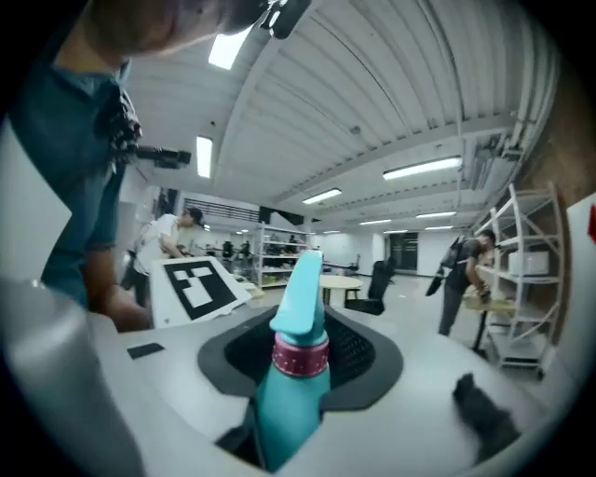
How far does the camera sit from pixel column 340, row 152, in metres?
Approximately 1.990m.
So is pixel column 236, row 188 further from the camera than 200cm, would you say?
Yes.
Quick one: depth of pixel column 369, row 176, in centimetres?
Approximately 258.9cm.
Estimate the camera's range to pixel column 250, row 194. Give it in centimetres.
Approximately 371.2cm.
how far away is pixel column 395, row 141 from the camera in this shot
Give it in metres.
Approximately 1.540m.
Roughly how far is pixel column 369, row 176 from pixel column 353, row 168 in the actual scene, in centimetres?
Approximately 69.1cm.
